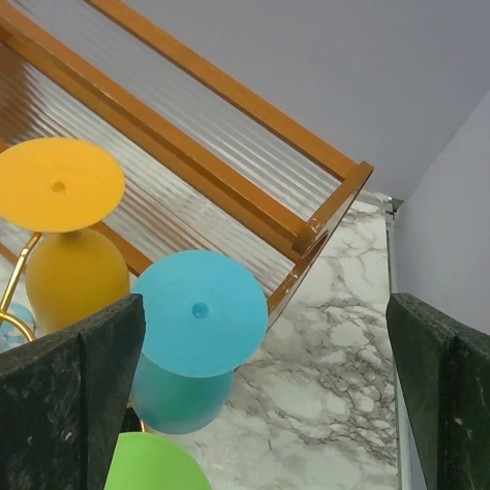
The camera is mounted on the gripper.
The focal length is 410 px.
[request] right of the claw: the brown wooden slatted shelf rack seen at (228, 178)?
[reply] Nope
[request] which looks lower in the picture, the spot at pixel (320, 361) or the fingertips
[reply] The spot at pixel (320, 361)
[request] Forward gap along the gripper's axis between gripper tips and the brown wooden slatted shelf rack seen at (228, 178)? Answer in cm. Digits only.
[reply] 15.3
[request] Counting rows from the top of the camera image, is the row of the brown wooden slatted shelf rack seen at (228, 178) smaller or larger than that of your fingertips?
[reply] Smaller
